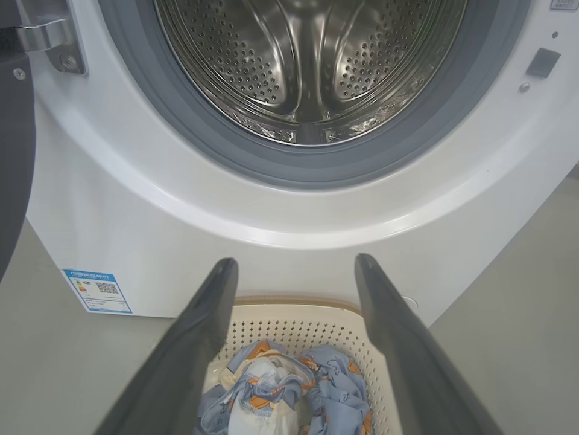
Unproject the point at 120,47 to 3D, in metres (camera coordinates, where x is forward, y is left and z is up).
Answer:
(0.233, 0.133, 0.133)

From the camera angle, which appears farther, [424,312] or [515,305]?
[515,305]

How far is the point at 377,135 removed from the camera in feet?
1.016

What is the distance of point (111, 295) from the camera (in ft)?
1.443

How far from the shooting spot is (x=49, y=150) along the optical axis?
282mm

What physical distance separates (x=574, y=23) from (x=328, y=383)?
446 mm

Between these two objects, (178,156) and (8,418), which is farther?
(8,418)

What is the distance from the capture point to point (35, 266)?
0.547 metres

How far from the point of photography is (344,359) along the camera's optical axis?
0.422 metres

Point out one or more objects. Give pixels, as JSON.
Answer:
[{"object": "drum", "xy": [310, 61]}]

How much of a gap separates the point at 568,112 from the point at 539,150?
42 millimetres

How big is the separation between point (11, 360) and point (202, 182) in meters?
0.406

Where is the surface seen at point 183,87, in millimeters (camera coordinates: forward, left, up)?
(270, 95, 117)

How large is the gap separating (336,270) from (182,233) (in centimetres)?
20.3

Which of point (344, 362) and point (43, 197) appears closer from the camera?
point (43, 197)

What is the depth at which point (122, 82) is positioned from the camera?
0.253 m

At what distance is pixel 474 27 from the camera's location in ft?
0.762

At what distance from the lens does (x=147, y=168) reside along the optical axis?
31.3 cm
